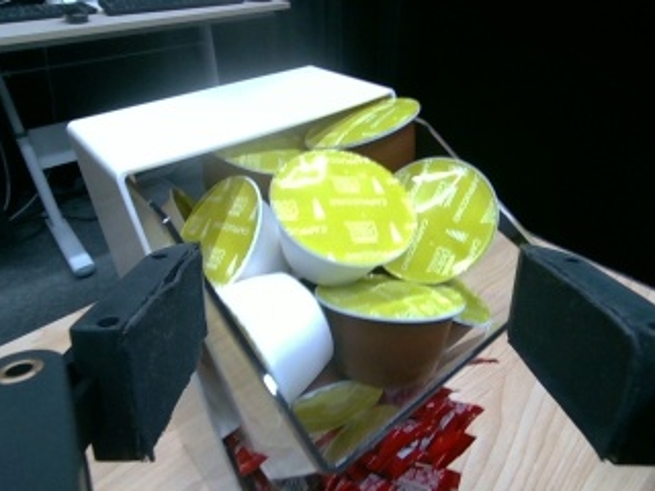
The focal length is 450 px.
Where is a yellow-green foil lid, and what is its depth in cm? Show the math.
Position in the image: (449, 189)
Edges: (437, 282), (451, 158)
Apparent span = √((451 - 437)² + (282 - 158)²) = 125 px
Real span ≈ 5.2 cm
Depth = focal length × real span / apparent span = 450 × 5.2 / 125 = 18.7 cm
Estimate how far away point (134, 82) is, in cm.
173.2
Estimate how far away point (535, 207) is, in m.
1.39
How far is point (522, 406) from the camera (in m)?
0.36
